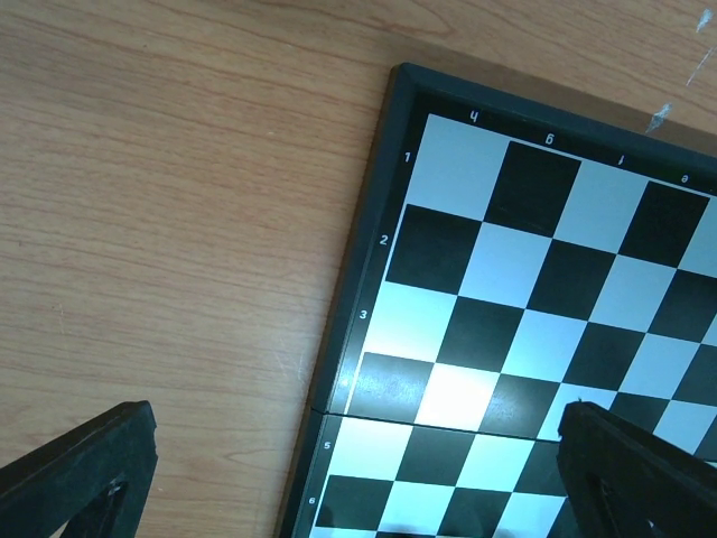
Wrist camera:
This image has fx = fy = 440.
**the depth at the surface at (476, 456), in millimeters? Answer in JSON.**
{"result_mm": 208}

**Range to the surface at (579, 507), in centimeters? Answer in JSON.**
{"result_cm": 8.6}

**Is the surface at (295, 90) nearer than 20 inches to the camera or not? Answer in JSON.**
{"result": true}

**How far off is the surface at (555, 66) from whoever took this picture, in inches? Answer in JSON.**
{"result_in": 6.8}

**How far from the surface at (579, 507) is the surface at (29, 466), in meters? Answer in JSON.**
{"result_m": 0.097}

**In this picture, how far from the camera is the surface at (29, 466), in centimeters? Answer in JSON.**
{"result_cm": 6.5}

